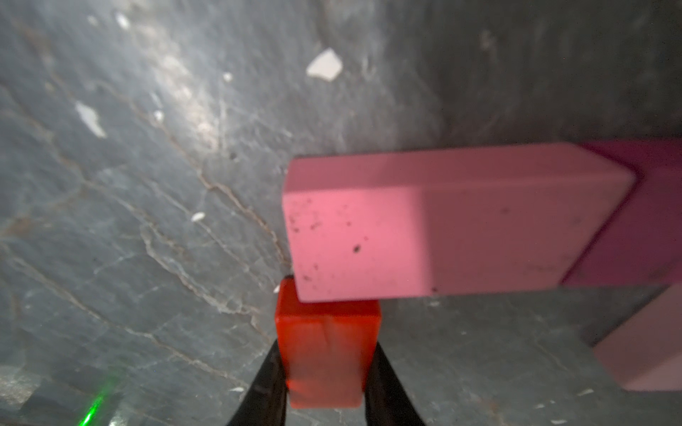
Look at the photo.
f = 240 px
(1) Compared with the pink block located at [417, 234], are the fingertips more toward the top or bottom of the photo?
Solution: The fingertips are nearer the bottom of the photo than the pink block located at [417, 234].
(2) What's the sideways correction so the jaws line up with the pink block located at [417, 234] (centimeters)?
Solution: To be in line with the pink block located at [417, 234], the fingertips should slide 1.7 cm right.
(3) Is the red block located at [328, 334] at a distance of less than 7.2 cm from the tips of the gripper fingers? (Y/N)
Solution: Y
